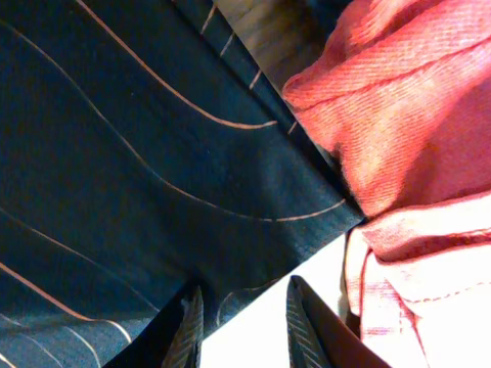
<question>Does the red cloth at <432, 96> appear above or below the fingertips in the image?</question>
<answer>Above</answer>
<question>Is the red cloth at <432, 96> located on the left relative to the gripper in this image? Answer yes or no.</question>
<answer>No</answer>
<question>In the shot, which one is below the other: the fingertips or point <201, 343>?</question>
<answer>Point <201, 343></answer>
